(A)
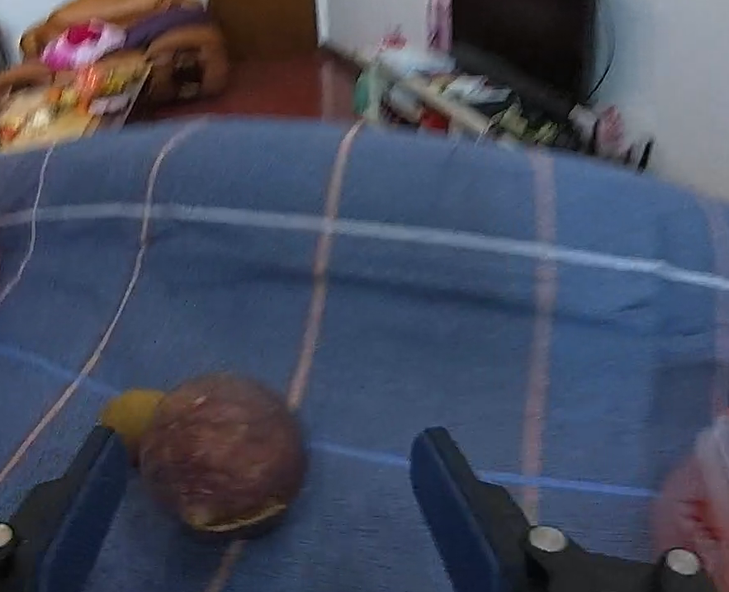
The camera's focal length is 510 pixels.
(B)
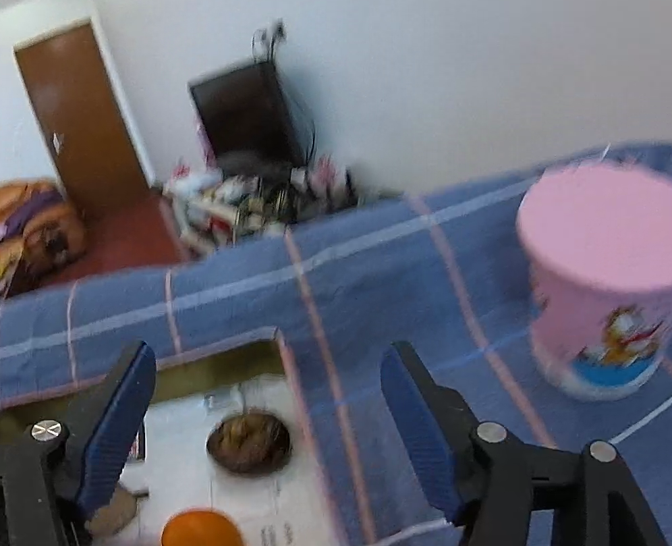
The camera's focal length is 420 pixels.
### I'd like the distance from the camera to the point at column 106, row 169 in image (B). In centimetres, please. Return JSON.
{"value_cm": 375.9}

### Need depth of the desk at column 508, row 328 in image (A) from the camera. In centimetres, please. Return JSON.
{"value_cm": 19.4}

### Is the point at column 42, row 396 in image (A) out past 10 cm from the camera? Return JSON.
{"value": true}

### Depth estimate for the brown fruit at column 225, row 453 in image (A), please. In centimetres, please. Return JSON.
{"value_cm": 12.2}

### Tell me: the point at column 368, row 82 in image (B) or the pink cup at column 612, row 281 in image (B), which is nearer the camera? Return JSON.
{"value": "pink cup at column 612, row 281 in image (B)"}

